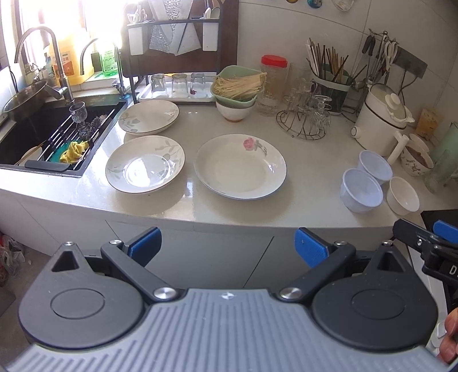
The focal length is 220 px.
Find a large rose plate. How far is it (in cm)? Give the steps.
Pixel: (240, 166)
Endpoints: (195, 157), (286, 175)
Size in the image = sqrt((286 - 195)**2 + (175 - 157)**2) = 93 px
Physical size ~ 19.9 cm
Depth = focal length * physical size / size in the image = 220 * 19.9 / 93 = 47.1 cm
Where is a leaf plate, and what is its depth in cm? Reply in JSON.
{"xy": [145, 167], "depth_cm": 47.3}
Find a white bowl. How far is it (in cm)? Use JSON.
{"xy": [402, 195], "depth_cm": 45.9}
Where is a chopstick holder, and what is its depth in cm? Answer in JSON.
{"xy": [332, 88], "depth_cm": 64.6}
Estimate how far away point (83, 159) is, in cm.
52.6
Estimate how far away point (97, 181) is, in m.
0.433
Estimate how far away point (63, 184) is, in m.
0.416
